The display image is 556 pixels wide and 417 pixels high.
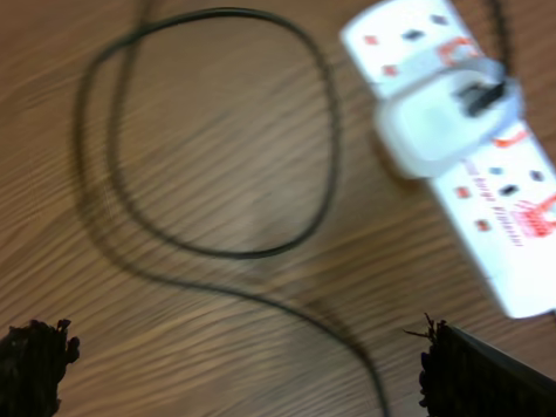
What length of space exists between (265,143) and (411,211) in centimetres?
10.9

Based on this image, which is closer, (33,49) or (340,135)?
(340,135)

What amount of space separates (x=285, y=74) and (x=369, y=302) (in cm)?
16.8

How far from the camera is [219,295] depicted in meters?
0.28

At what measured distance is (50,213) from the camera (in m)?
0.29

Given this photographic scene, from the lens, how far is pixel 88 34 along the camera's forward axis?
0.28 m

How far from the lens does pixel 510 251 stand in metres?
0.23

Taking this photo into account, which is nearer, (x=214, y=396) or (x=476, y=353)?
(x=476, y=353)

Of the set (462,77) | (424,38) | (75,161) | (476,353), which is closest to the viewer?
(476,353)

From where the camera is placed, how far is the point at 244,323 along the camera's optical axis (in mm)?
274

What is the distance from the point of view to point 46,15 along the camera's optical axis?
285mm

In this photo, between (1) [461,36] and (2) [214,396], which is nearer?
(1) [461,36]

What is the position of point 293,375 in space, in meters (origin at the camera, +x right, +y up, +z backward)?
(0.010, -0.118, -0.271)

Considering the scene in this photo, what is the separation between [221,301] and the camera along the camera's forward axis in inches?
10.83

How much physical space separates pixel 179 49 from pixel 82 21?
85 millimetres

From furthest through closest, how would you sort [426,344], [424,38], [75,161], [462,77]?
[75,161] → [426,344] → [424,38] → [462,77]

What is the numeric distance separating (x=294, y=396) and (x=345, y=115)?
0.656 ft

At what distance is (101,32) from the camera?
0.28 meters

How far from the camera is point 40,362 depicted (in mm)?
81

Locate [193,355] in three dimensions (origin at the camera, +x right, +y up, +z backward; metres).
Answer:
(-0.063, -0.109, -0.278)

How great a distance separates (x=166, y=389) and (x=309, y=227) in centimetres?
16.3

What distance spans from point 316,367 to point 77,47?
299 millimetres

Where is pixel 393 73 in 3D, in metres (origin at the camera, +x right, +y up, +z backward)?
(0.070, 0.082, -0.235)
